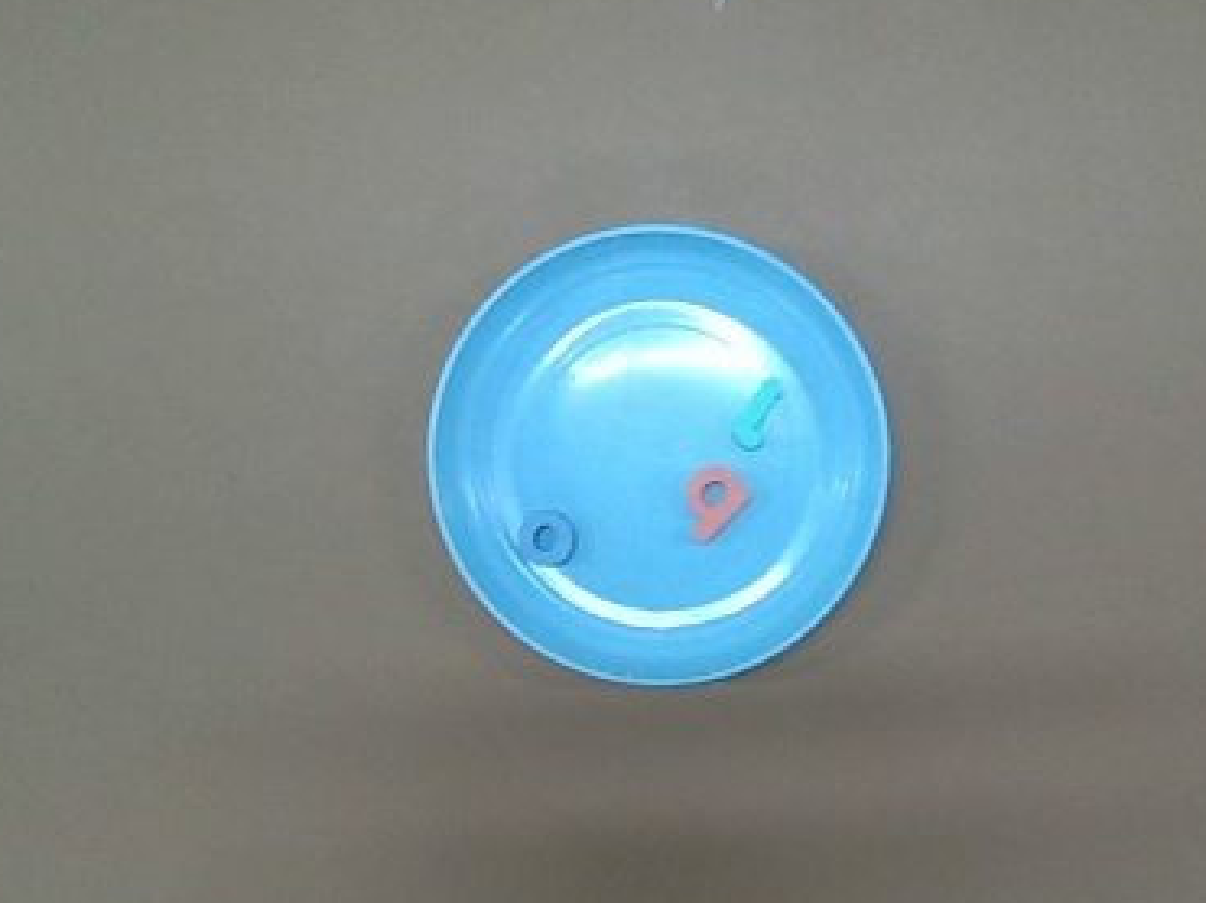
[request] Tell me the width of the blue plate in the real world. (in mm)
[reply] 199 mm
